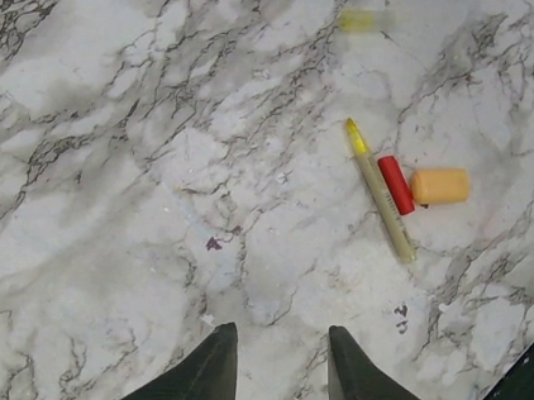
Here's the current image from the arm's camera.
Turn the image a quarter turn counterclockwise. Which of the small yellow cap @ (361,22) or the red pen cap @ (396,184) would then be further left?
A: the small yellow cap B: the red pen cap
A
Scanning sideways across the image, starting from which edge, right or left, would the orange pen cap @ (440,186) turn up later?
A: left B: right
A
